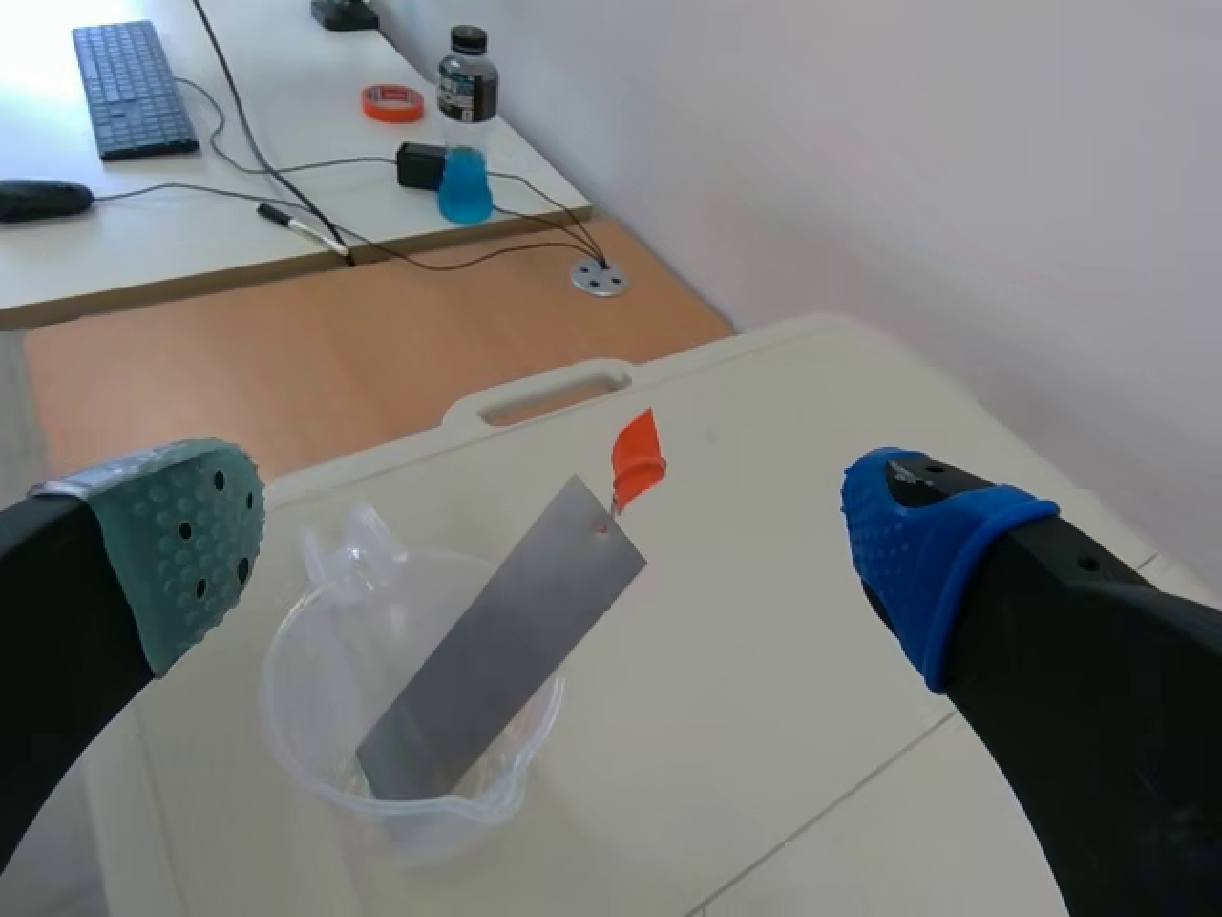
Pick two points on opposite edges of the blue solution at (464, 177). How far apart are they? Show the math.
Physical size ≈ 9.1 cm
Endpoints: (464, 148), (464, 224)
Size in pixels = 224 − 148 = 76 px
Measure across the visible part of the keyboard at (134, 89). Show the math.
Physical size ≈ 11.0 cm
Endpoints: (87, 101), (172, 81)
Size in pixels = √((172 − 87)² + (101 − 81)²) = 87 px
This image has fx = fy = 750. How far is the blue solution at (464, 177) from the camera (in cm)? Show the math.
Distance = focal length × physical size ÷ size in pixels = 750 × 9.1 ÷ 76 = 89.8 cm
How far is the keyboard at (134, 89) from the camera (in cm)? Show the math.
Distance = focal length × physical size ÷ size in pixels = 750 × 11.0 ÷ 87 = 94.8 cm
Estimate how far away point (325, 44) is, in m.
1.235
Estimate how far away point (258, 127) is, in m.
1.018
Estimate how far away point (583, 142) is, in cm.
103.9
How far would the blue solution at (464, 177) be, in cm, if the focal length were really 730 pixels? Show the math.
Distance = focal length × physical size ÷ size in pixels = 730 × 9.1 ÷ 76 = 87.4 cm
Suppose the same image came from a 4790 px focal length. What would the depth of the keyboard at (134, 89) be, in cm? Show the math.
Distance = focal length × physical size ÷ size in pixels = 4790 × 11.0 ÷ 87 = 605.6 cm
